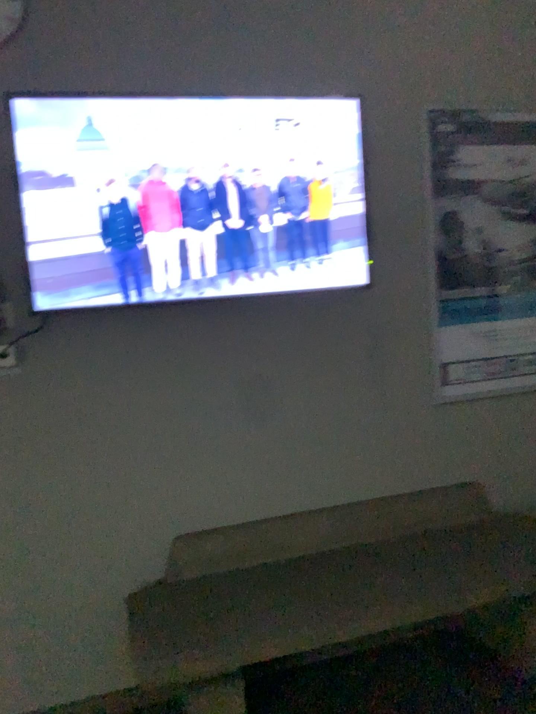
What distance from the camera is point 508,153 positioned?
2535 millimetres

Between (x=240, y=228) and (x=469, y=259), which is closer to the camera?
(x=240, y=228)

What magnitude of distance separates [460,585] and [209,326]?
1.26m

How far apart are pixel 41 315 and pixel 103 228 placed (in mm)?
370

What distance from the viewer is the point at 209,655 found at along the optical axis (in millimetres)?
1797

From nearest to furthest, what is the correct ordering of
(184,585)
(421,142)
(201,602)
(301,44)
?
1. (201,602)
2. (184,585)
3. (301,44)
4. (421,142)

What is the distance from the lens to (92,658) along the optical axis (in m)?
2.20

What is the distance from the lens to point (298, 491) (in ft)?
7.82

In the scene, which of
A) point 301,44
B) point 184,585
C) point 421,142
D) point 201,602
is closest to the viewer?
point 201,602

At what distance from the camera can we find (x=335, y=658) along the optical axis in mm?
2342

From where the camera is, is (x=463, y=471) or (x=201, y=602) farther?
(x=463, y=471)

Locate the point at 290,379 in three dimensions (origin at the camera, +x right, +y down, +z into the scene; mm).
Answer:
(92, 118, 2338)

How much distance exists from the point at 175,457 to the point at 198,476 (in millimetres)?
116

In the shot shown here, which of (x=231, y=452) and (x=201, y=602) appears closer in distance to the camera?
(x=201, y=602)

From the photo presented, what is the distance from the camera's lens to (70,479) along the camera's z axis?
2.14 meters

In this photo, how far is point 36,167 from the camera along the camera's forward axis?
2004 mm

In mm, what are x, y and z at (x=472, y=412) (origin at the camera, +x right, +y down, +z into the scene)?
(877, 272, 2553)

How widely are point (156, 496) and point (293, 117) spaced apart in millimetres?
1495

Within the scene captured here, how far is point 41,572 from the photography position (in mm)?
2135

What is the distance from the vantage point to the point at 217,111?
2.11 metres

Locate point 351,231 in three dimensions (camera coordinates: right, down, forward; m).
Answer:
(0.33, -0.45, 2.29)

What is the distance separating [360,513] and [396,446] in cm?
31

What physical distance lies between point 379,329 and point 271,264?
54cm
